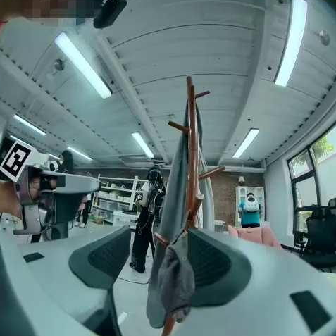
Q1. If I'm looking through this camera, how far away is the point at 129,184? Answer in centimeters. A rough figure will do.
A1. 397 cm

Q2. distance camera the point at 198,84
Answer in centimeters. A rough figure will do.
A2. 144 cm

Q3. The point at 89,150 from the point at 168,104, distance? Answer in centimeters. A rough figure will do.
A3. 357 cm

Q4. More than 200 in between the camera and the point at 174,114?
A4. no

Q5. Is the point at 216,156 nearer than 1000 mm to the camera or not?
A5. no

